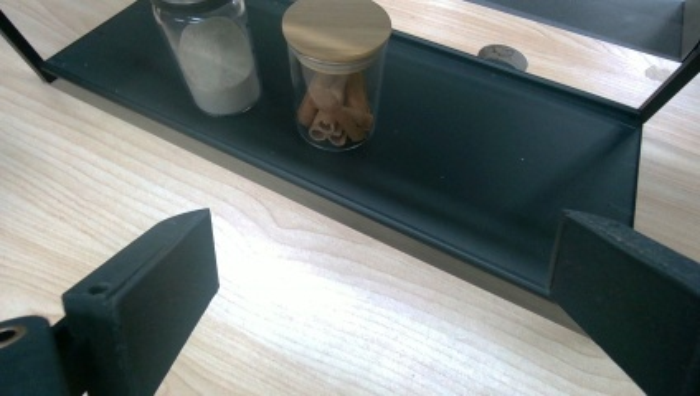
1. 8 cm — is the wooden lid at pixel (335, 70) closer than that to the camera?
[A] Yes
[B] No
B
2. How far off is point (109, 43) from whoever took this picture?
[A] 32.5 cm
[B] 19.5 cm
A
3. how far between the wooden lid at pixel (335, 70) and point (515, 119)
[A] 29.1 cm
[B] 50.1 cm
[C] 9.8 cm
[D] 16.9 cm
D
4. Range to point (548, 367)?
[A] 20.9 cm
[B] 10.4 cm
A
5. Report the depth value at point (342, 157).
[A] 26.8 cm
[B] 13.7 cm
A
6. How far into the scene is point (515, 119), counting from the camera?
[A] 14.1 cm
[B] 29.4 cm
B
